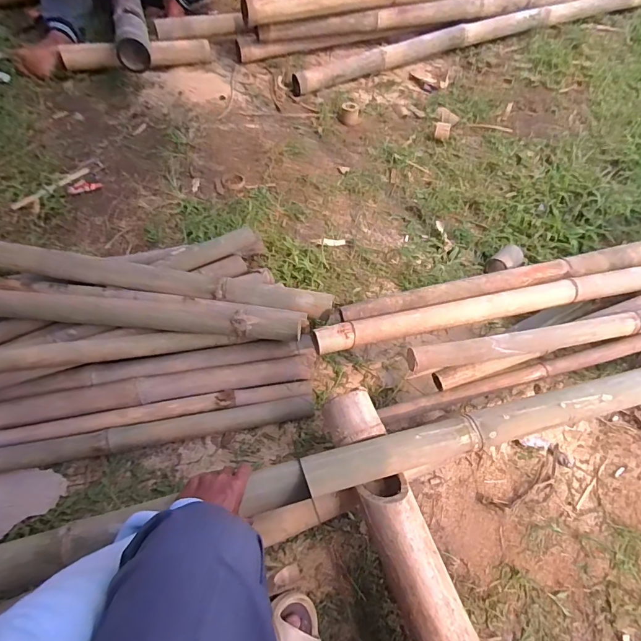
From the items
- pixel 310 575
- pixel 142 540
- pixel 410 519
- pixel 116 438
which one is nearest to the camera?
pixel 142 540

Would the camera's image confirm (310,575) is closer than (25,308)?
Yes

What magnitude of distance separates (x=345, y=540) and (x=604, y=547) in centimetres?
50.8

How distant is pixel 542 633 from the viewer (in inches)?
24.44

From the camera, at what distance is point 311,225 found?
122.2cm

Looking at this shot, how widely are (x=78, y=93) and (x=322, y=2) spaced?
0.829 m

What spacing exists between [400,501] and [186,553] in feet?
1.219

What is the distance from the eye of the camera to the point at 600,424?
88.4 centimetres

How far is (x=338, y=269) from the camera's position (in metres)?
1.096

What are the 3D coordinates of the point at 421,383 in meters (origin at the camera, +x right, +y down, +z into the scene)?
(0.236, 0.150, 0.927)

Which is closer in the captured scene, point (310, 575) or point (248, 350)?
point (310, 575)

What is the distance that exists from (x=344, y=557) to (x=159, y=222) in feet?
3.102

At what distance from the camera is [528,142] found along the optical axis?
1.503 metres

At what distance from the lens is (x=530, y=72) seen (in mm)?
1732

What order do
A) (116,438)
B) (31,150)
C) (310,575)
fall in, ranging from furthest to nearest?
(31,150) → (116,438) → (310,575)

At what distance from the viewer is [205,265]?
3.350 feet

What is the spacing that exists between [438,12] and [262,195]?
1.134 meters

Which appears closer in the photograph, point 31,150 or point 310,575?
point 310,575

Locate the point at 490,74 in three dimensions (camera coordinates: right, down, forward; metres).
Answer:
(0.687, -0.964, 1.755)

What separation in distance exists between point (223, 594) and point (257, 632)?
0.188 feet

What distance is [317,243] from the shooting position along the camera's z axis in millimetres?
1122

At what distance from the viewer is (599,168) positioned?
136.5cm

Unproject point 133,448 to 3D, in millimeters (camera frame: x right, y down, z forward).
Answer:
(-369, 259, 815)
